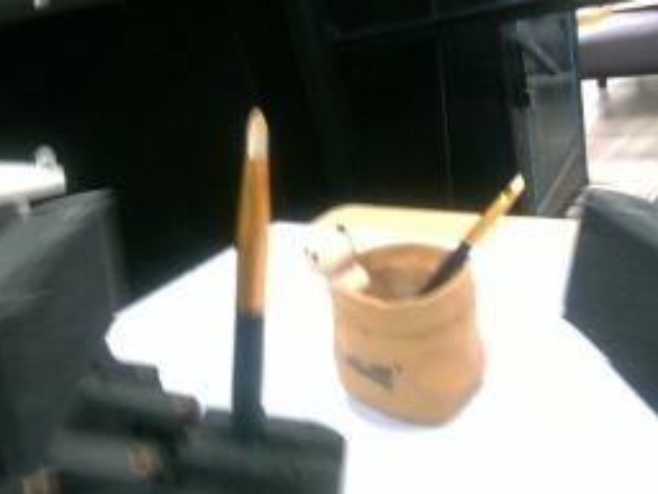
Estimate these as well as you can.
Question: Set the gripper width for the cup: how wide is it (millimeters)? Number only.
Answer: 73

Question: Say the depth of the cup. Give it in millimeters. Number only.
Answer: 271

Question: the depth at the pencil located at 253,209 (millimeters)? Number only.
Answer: 123

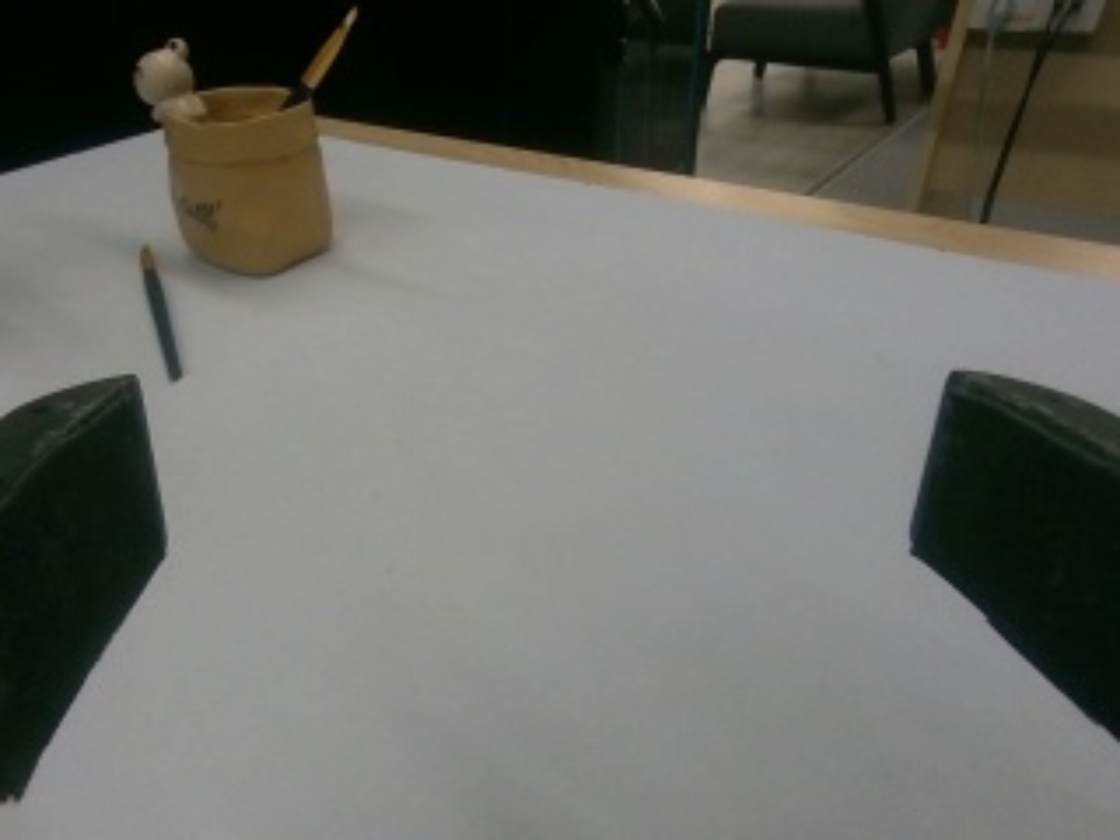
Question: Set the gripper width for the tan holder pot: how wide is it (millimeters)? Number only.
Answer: 74

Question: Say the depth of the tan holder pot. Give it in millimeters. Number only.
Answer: 364

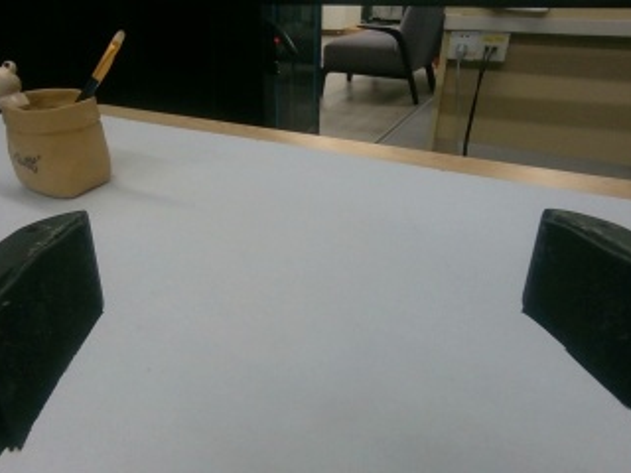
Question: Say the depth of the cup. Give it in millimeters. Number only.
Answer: 342

